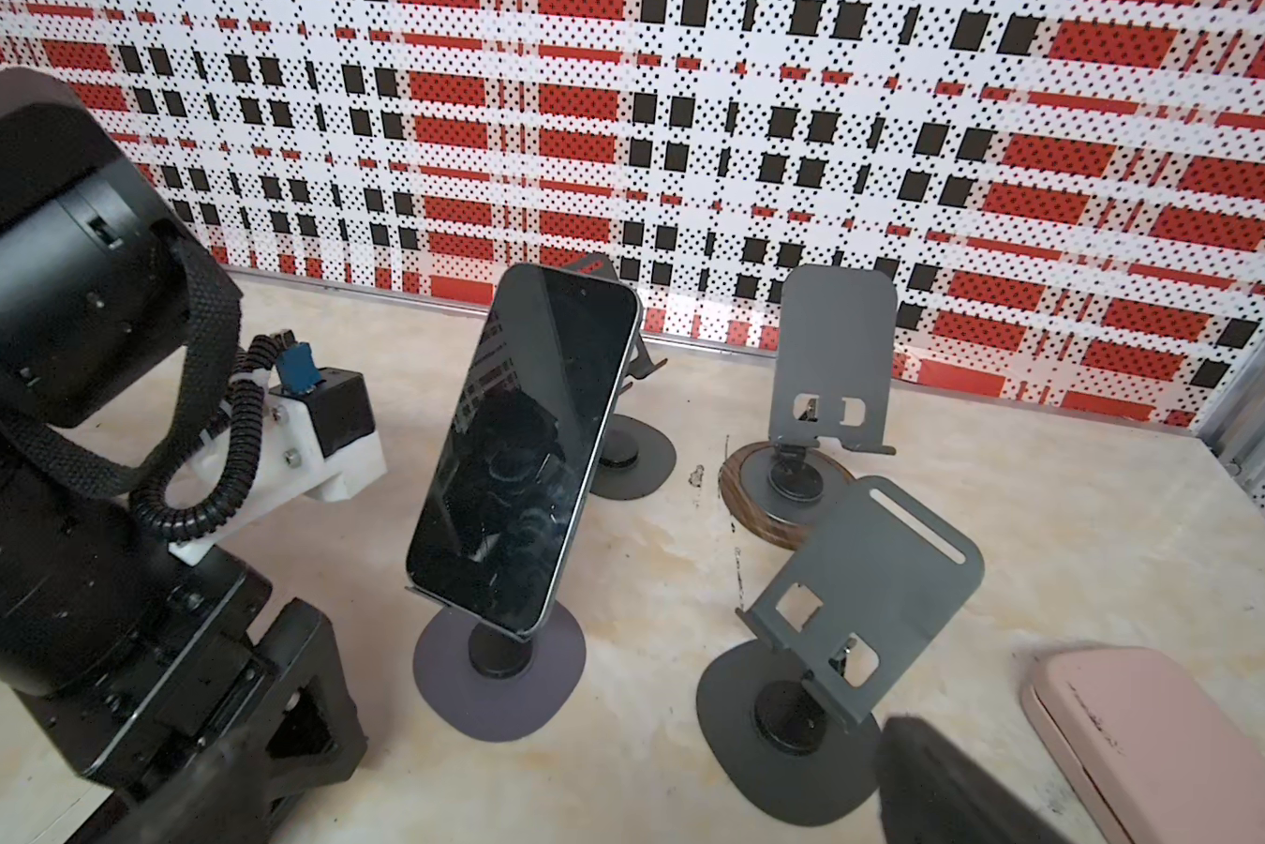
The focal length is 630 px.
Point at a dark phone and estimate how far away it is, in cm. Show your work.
Position in the image: (528, 444)
Opposite edges: (467, 611), (578, 274)
Size in pixels = sqrt((578 - 467)**2 + (611 - 274)**2) = 355 px
Actual size ~ 14.6 cm
Distance = focal length * actual size / size in pixels = 630 * 14.6 / 355 = 25.9 cm
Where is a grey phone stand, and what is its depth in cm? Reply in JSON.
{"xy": [499, 677], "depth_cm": 31.2}
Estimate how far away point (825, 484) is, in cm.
41.6
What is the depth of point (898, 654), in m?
0.242
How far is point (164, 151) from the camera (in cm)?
63.2
